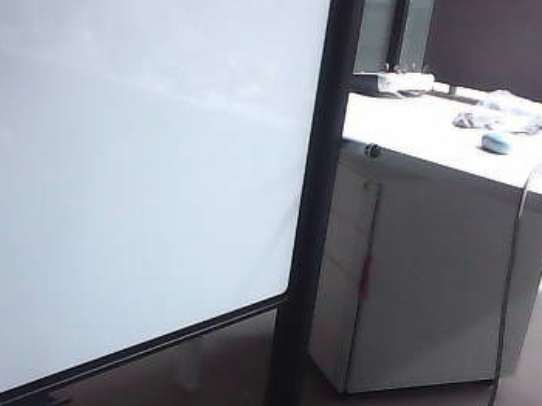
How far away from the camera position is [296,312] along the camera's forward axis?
0.79 m

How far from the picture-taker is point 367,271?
1642mm

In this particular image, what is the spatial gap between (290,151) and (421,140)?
2.159 ft

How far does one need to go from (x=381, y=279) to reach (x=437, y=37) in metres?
0.68

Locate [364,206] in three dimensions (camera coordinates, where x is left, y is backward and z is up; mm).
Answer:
(-213, -1617, -10)

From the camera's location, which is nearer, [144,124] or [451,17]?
[144,124]

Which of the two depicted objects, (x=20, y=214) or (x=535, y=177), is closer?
(x=20, y=214)

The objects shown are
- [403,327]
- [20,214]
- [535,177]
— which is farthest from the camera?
[403,327]

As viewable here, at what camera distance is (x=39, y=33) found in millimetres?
467

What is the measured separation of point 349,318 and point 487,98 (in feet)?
1.95

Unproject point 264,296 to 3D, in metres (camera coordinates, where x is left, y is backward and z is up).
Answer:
(0.007, -0.745, -0.100)

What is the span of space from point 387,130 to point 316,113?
68.1cm

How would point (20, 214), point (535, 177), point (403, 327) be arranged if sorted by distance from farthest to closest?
point (403, 327), point (535, 177), point (20, 214)

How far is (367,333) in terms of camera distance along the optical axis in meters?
1.71

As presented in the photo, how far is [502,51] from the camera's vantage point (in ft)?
5.80

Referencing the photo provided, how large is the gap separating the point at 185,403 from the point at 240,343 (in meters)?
0.34

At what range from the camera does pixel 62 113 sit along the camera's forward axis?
0.50m

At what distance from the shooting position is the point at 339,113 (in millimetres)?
731

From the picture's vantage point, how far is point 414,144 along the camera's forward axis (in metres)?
1.27

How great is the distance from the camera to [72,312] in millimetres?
554

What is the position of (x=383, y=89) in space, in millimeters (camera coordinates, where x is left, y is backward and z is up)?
(-283, -1824, 287)

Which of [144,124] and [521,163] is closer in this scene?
[144,124]

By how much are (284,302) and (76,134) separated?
0.35 metres
